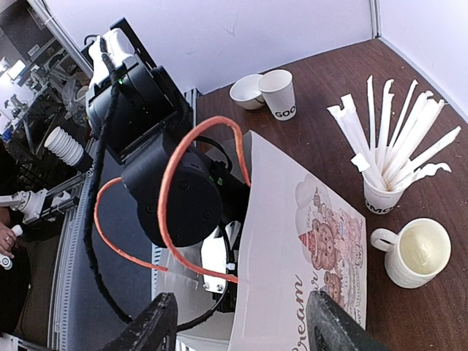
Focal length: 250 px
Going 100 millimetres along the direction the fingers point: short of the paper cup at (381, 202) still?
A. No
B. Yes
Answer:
B
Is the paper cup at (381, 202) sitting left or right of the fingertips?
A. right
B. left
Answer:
A
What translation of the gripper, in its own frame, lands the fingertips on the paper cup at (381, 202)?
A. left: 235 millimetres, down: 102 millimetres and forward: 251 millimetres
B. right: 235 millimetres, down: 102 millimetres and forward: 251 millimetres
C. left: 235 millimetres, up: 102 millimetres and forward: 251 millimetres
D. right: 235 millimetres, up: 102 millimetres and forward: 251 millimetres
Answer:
B
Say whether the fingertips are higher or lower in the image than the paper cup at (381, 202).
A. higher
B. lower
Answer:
B
